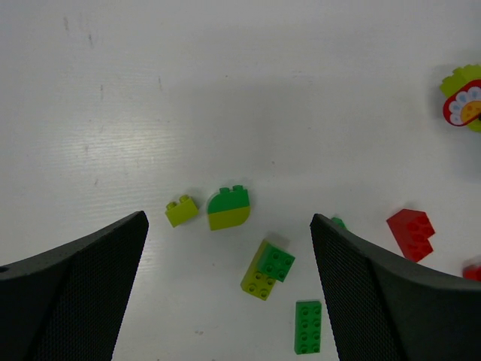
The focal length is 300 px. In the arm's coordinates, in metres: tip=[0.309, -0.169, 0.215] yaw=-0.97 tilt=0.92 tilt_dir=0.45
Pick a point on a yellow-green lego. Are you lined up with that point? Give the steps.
Yellow-green lego: at (179, 213)
Spot straight below the gripper: (202, 201)
Offset right in the image ≈ -0.027 m
Offset up in the image ≈ -0.012 m
Image right, in the arm's axes = (cos(yaw), sin(yaw)) = (cos(-0.97), sin(-0.97)) = (0.565, -0.825)
Image up, in the arm's axes = (-sin(yaw), cos(yaw)) = (0.825, 0.565)
Move = offset right * image right + offset up * image up = -0.027 * (0.565, -0.825) + (-0.012) * (0.825, 0.565) = (-0.025, 0.015) m
New position = tip + move = (0.309, -0.169) + (-0.025, 0.015) = (0.284, -0.154) m
Length of the move = sqrt((-0.025)^2 + 0.015^2) = 0.029 m
Lined up (within 0.02 m)? 0.029 >= 0.02, so no
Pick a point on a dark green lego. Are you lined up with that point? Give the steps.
Dark green lego: at (308, 310)
Spot straight below the gripper: (202, 201)
Offset right in the image ≈ 0.133 m
Offset up in the image ≈ -0.133 m
Image right, in the arm's axes = (cos(yaw), sin(yaw)) = (cos(-0.97), sin(-0.97)) = (0.565, -0.825)
Image up, in the arm's axes = (-sin(yaw), cos(yaw)) = (0.825, 0.565)
Move = offset right * image right + offset up * image up = 0.133 * (0.565, -0.825) + (-0.133) * (0.825, 0.565) = (-0.035, -0.185) m
New position = tip + move = (0.309, -0.169) + (-0.035, -0.185) = (0.274, -0.354) m
Length of the move = sqrt((-0.035)^2 + (-0.185)^2) = 0.188 m
Lined up (within 0.02 m)? 0.188 >= 0.02, so no
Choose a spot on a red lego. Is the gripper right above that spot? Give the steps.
Red lego: at (411, 229)
Spot straight below the gripper: (202, 201)
Offset right in the image ≈ 0.252 m
Offset up in the image ≈ -0.031 m
Image right, in the arm's axes = (cos(yaw), sin(yaw)) = (cos(-0.97), sin(-0.97)) = (0.565, -0.825)
Image up, in the arm's axes = (-sin(yaw), cos(yaw)) = (0.825, 0.565)
Move = offset right * image right + offset up * image up = 0.252 * (0.565, -0.825) + (-0.031) * (0.825, 0.565) = (0.117, -0.225) m
New position = tip + move = (0.309, -0.169) + (0.117, -0.225) = (0.426, -0.394) m
Length of the move = sqrt(0.117^2 + (-0.225)^2) = 0.254 m
Lined up (within 0.02 m)? 0.254 >= 0.02, so no
